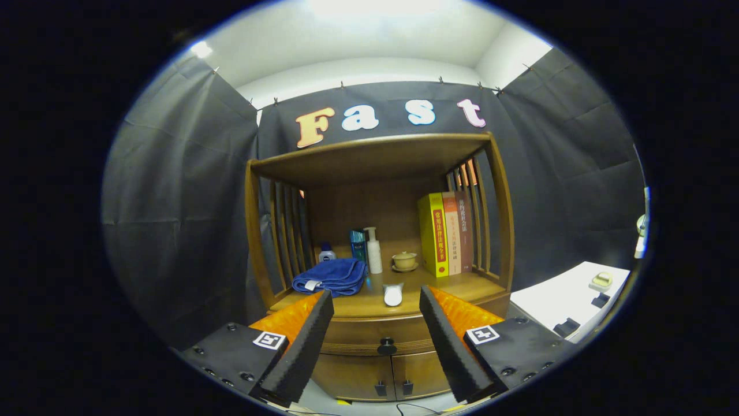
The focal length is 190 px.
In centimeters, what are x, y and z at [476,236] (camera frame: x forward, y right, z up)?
(48.8, 29.3, -6.9)

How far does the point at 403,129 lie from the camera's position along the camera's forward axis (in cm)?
100.1

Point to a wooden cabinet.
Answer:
(496,190)

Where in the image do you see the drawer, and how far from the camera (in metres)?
(369, 336), 0.332 metres

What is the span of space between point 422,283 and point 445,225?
200mm

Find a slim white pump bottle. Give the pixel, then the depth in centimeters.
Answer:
(374, 249), 63.8 centimeters

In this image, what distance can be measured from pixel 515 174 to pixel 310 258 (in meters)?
1.236

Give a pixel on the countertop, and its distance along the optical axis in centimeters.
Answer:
[462, 286], 41.5 centimeters

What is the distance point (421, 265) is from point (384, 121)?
3.084ft

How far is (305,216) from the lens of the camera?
667mm

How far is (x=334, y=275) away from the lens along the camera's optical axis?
48.3 centimetres

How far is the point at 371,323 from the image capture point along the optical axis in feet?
1.087

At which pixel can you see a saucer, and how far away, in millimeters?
[404, 270], 608 millimeters

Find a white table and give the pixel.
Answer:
[563,297]

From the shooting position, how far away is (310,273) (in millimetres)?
503

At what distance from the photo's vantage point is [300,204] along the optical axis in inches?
25.54

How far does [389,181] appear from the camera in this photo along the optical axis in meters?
0.695

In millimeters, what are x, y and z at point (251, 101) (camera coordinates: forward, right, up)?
(1136, -1126, 1194)

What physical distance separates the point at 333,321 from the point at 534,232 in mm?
1241

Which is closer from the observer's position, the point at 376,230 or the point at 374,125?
the point at 376,230

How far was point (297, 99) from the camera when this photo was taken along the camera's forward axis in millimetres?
1075

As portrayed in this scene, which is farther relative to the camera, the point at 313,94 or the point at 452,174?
the point at 313,94
